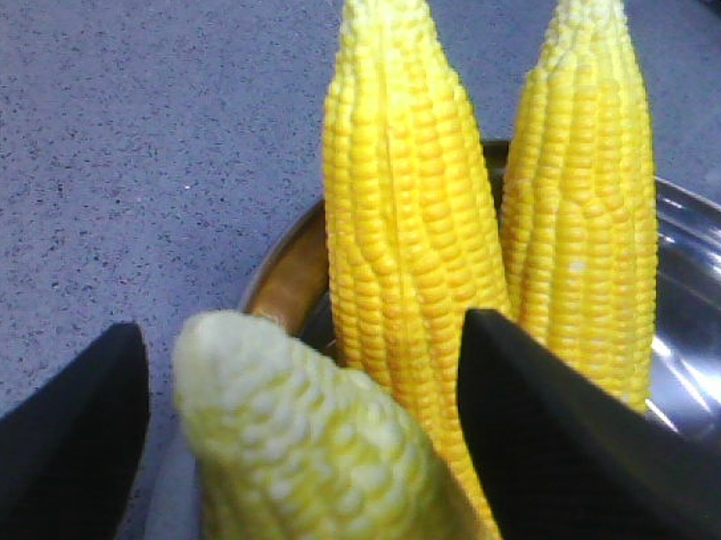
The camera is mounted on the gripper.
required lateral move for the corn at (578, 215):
right
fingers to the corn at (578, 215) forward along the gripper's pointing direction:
8 cm
